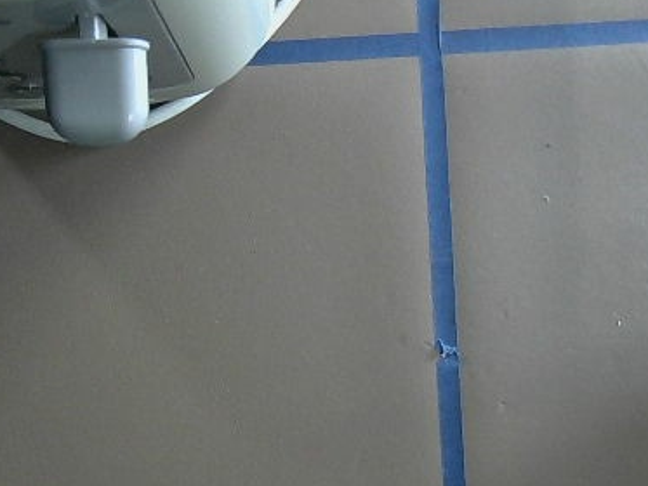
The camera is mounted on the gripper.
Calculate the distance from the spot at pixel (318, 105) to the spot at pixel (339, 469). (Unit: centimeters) roughly 16.1 cm
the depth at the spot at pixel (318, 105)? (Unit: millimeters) roughly 358 mm
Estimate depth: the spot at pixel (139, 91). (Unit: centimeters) roughly 22.1 cm
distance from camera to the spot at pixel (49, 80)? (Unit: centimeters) roughly 21.8 cm
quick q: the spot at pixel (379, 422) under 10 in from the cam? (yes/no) no
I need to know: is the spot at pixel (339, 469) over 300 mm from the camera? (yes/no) yes
